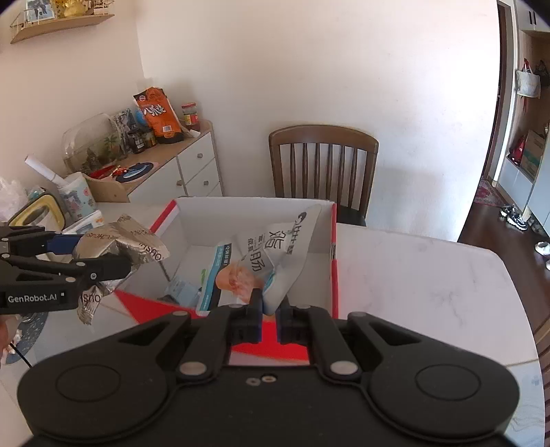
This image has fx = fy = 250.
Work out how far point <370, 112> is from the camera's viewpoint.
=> around 88.7 centimeters
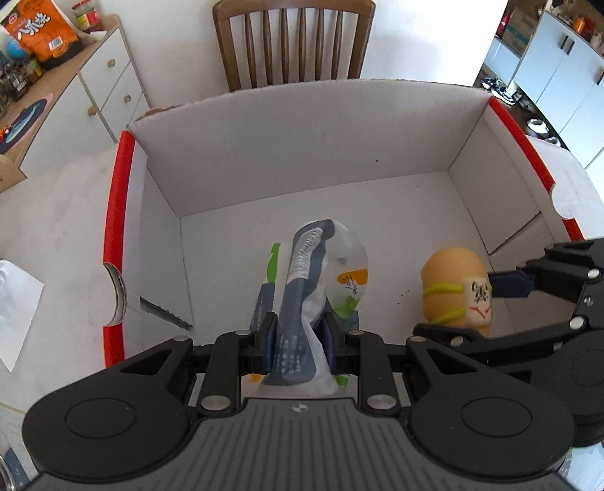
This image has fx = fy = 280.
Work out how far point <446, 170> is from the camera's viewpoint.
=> around 26.0 centimeters
